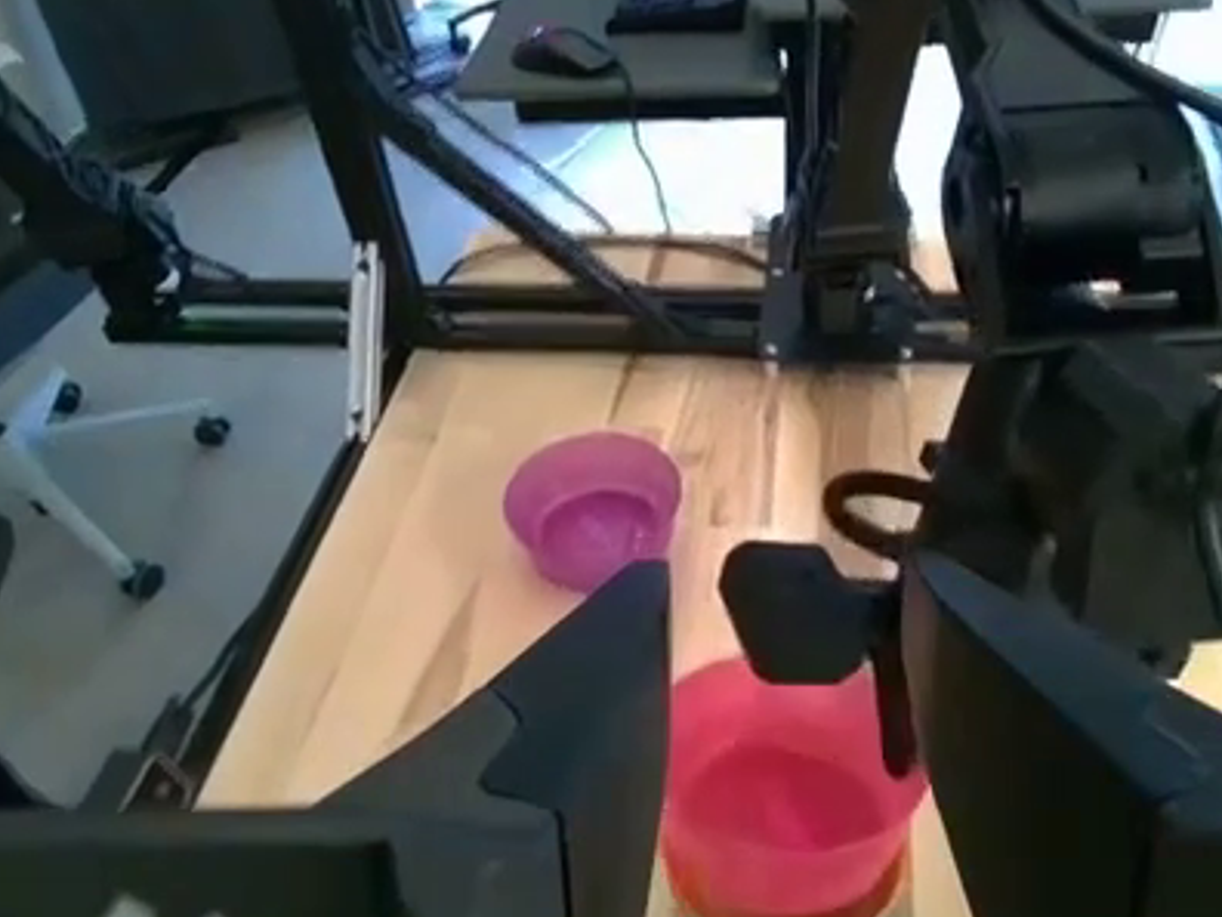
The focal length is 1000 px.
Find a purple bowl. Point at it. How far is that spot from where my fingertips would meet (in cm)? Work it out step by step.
Where the fingertips would meet: pixel (801, 596), depth ≈ 10.9 cm
Purple bowl: pixel (594, 492), depth ≈ 72.8 cm
Forward = object depth − fingertip depth = 72.8 − 10.9 = 61.9 cm
Right of the fingertips ≈ -9.1 cm
Down from the fingertips ≈ 2.9 cm
Straight-line distance = √(forward² + right² + down²) = √(61.9² + (-9.1)² + 2.9²) = 62.6 cm
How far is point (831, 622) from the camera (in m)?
0.369
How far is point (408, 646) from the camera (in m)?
0.640
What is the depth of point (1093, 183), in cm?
31.2
